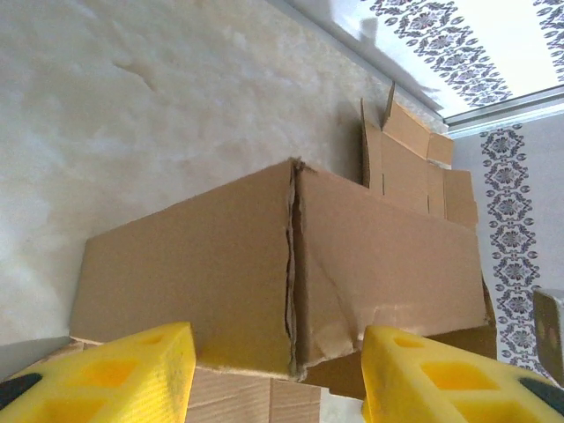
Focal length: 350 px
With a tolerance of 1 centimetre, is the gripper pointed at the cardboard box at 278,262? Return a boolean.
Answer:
False
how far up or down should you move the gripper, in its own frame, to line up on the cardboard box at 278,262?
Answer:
Up: 2.1 centimetres.
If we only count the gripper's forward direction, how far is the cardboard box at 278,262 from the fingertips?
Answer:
About 0.6 centimetres.
